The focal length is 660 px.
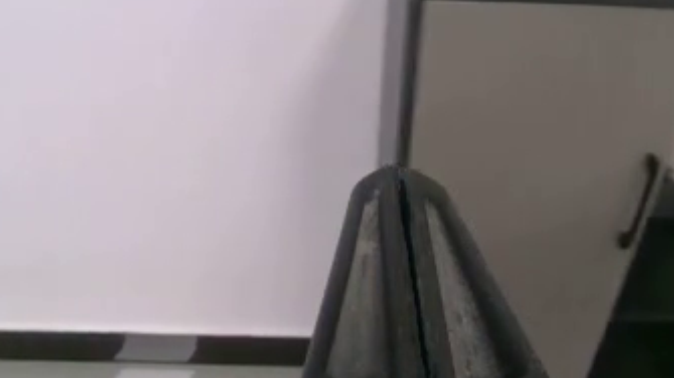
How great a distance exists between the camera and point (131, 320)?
706 millimetres

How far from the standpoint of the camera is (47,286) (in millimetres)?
673

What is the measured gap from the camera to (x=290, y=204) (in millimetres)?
623

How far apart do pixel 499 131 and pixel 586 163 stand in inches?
2.46

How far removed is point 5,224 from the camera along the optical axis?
2.050ft

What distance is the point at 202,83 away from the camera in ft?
1.81

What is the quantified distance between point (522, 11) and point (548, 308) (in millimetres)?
227

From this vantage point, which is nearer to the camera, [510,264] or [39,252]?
[510,264]

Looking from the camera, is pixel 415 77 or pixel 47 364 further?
pixel 47 364

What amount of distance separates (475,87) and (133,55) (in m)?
0.30

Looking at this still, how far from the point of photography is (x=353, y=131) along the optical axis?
580 mm

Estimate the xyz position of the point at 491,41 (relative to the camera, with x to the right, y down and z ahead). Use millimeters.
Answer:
(81, -77, 346)

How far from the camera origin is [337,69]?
0.55m

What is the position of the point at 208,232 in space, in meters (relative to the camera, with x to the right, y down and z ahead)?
(-0.125, 0.042, 0.639)

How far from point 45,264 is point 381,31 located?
0.40m

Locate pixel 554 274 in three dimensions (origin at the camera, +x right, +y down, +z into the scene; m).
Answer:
(0.150, 0.059, 0.450)

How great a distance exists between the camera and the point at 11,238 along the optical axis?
0.64 metres

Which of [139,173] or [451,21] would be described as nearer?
[451,21]

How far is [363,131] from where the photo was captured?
0.58 metres

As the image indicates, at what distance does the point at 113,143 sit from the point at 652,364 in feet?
1.86

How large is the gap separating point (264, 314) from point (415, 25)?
0.45 meters
